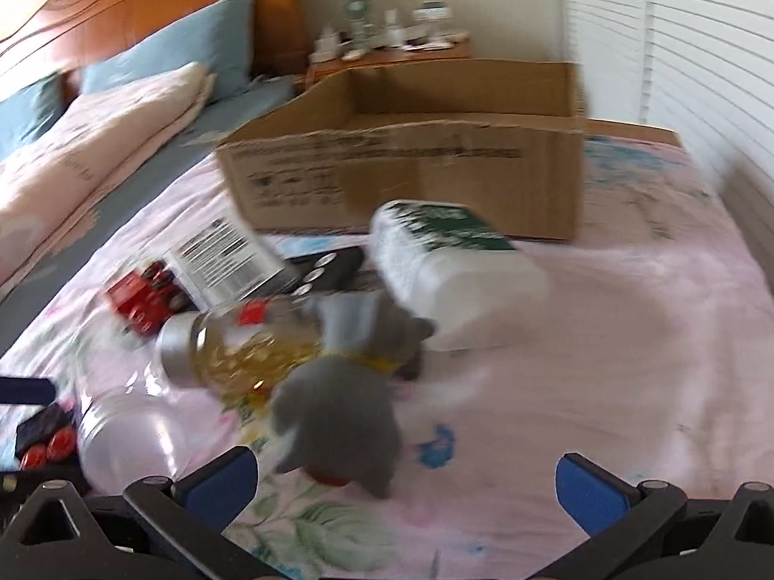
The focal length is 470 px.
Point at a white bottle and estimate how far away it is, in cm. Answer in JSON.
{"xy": [443, 263], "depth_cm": 19.4}
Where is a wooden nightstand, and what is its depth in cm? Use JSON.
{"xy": [463, 49], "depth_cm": 110.0}
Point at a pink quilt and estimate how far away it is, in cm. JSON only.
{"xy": [658, 367], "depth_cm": 20.0}
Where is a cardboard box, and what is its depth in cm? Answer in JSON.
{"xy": [488, 136], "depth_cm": 24.1}
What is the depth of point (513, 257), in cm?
21.0
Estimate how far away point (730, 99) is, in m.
0.40
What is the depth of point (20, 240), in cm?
56.1
